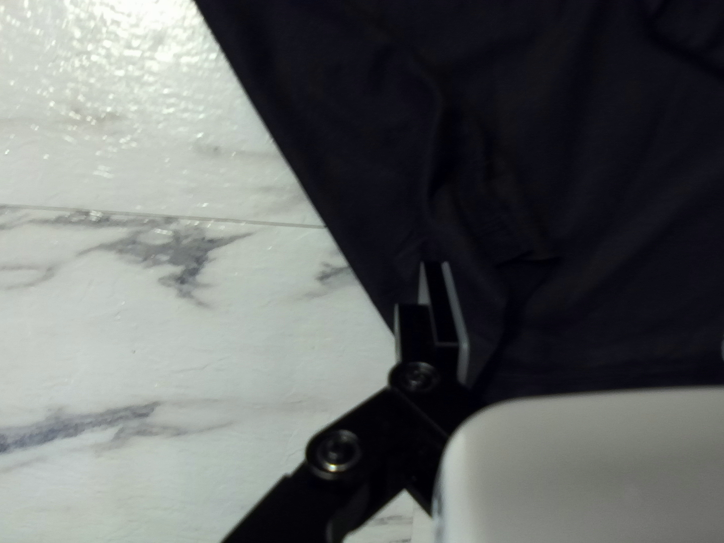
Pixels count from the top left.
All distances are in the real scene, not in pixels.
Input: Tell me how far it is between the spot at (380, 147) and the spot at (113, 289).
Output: 18.2 cm
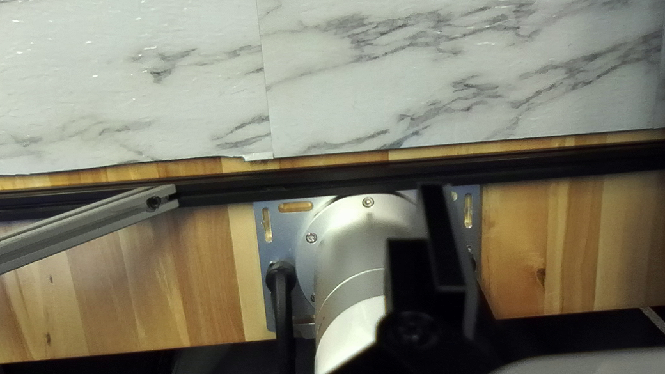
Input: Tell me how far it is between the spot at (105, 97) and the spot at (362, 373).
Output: 45.7 cm
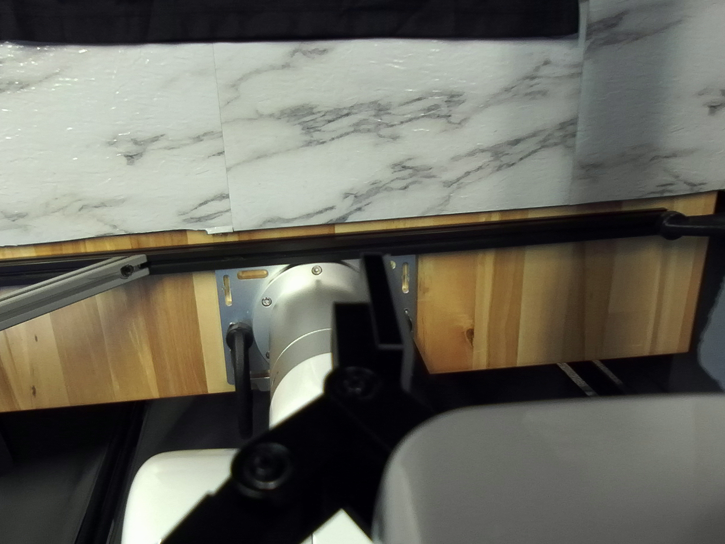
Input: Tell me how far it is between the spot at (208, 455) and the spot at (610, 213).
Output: 44.0 cm
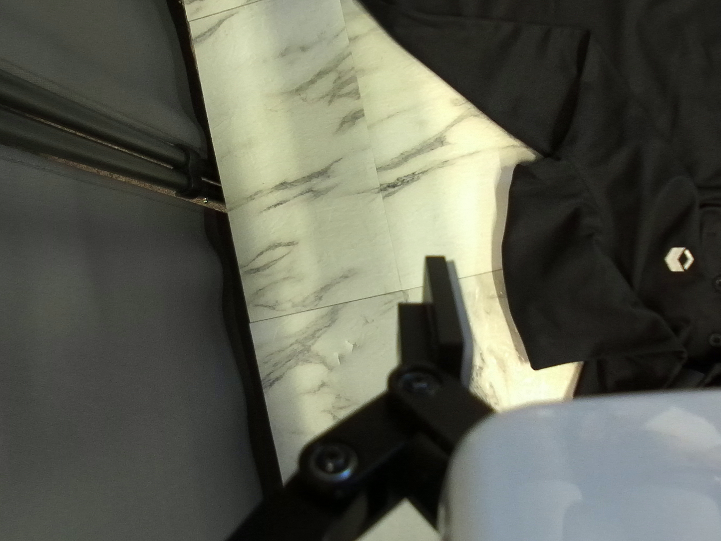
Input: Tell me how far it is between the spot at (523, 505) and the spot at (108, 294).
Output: 38.5 cm
